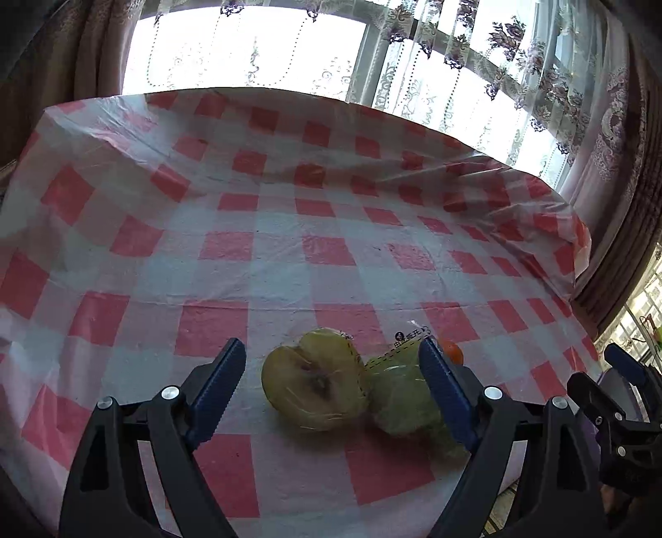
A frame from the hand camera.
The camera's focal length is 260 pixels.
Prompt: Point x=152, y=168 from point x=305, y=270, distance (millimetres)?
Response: 252

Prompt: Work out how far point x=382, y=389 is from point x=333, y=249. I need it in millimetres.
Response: 186

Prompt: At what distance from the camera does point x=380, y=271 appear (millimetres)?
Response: 283

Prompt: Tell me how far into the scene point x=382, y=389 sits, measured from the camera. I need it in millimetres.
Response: 143

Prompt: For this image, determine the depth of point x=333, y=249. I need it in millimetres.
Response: 297

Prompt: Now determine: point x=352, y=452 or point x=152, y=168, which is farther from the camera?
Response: point x=152, y=168

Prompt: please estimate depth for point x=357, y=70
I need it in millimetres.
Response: 535

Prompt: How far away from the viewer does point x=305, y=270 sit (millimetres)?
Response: 257

